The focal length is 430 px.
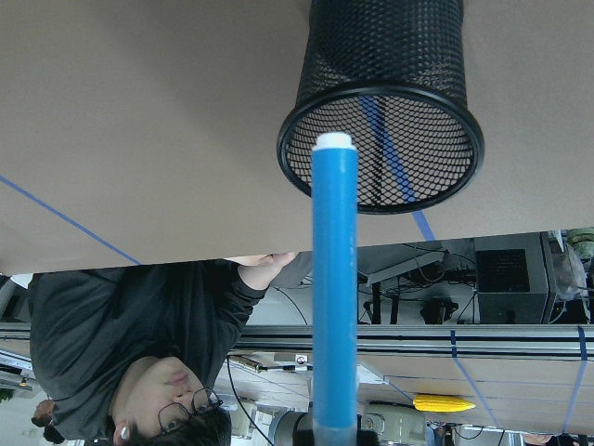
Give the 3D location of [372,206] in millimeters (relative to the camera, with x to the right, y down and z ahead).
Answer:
(42, -9, 235)

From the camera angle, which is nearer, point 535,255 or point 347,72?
point 347,72

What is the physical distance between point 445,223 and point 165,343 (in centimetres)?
75.5

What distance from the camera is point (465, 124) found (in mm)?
168

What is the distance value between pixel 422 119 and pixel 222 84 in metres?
0.15

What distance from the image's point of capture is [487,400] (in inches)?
54.44

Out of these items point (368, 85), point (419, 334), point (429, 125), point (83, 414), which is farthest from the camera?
point (419, 334)

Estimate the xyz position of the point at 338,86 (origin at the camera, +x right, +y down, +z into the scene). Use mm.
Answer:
(16, -52, 165)

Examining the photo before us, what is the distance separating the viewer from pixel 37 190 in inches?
18.89

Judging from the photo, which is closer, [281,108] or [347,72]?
[347,72]

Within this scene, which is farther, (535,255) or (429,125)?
(535,255)

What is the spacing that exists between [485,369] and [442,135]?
99.6cm

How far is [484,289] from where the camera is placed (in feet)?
4.85

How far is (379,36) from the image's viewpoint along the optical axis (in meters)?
0.18

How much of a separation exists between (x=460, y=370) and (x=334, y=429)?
1.08m

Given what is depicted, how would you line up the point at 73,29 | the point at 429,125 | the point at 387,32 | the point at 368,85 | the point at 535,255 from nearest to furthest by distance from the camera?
1. the point at 368,85
2. the point at 387,32
3. the point at 429,125
4. the point at 73,29
5. the point at 535,255

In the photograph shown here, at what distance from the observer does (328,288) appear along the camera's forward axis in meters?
0.13

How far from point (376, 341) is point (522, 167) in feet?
2.69

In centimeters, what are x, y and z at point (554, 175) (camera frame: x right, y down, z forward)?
(20.0, -3.7, 33.1)

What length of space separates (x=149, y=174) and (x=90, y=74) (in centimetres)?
12.0

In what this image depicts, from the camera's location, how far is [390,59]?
0.17 metres

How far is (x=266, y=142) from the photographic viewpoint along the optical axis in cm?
34.8

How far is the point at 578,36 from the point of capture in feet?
0.76
